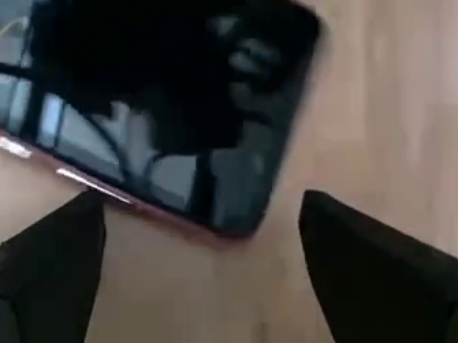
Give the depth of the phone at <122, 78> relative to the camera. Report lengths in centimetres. 10.7
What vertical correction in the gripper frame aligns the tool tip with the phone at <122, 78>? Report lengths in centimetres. up by 3.2
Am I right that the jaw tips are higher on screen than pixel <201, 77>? no
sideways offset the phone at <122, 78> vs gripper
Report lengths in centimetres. left by 2.1
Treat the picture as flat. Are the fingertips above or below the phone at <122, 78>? below
